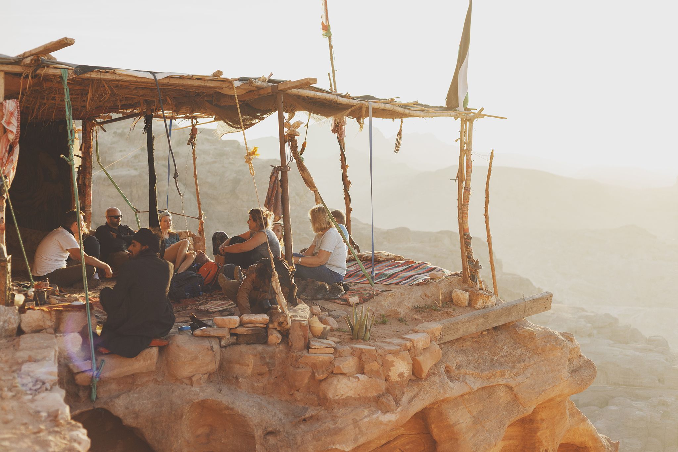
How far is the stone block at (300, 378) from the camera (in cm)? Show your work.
Edges: (286, 373), (311, 373)
Real span ≈ 27.2 cm
Span in the image = 311 - 286 = 25 px
Focal length ≈ 560 px
Depth = focal length · real span / span in the image = 560 · 27.2 / 25 = 609.3 cm
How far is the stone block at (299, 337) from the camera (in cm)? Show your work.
Edges: (298, 319), (297, 351)
Real span ≈ 34.7 cm
Span in the image = √((298 - 297)² + (351 - 319)²) = 32 px
Depth = focal length · real span / span in the image = 560 · 34.7 / 32 = 607.2 cm
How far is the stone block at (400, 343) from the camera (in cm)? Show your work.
Edges: (384, 340), (411, 347)
Real span ≈ 32.2 cm
Span in the image = √((411 - 384)² + (347 - 340)²) = 28 px
Depth = focal length · real span / span in the image = 560 · 32.2 / 28 = 644.0 cm
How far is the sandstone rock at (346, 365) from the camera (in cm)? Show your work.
Edges: (333, 365), (359, 365)
Real span ≈ 28.3 cm
Span in the image = 359 - 333 = 26 px
Depth = focal length · real span / span in the image = 560 · 28.3 / 26 = 609.5 cm
